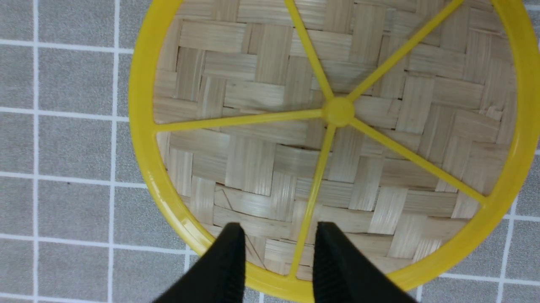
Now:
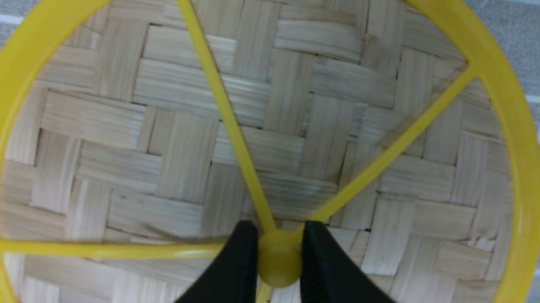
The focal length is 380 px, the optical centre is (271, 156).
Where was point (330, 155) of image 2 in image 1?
[370, 47]
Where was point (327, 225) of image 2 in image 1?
[370, 96]
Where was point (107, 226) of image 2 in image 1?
[223, 106]
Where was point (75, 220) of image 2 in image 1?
[203, 104]
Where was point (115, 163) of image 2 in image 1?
[227, 63]
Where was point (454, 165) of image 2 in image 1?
[464, 52]
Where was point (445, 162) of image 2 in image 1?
[457, 50]
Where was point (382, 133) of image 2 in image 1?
[407, 30]
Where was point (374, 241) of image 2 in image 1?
[405, 107]
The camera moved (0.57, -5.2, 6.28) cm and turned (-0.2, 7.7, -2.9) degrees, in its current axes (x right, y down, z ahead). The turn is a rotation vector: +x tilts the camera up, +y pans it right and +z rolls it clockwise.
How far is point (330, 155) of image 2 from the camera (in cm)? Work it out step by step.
In image 1: (370, 47)
Lens distortion: small
Corrected for the turn = (370, 47) rotated by (0.2, -7.7, 2.9) degrees = (322, 52)
Disparity in y = 52 − 155 = -103 px
Pixels from centre = 52 − 156 = -104 px
Depth = (focal length × move down − pixels from centre × move ahead) / disparity = (380 × (-5.2) − (-104) × 6.28) / (-103) = (-1976 − (-653.12)) / (-103) = -1322.88 / (-103) = 12.8 cm
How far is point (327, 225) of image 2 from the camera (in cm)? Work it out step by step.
In image 1: (370, 96)
Lens distortion: small
Corrected for the turn = (370, 96) rotated by (0.2, -7.7, 2.9) degrees = (320, 100)
Disparity in y = 100 − 225 = -125 px
Pixels from centre = 100 − 156 = -56 px
Depth = (focal length × move down − pixels from centre × move ahead) / disparity = (380 × (-5.2) − (-56) × 6.28) / (-125) = (-1976 − (-351.68)) / (-125) = -1624.32 / (-125) = 13.0 cm
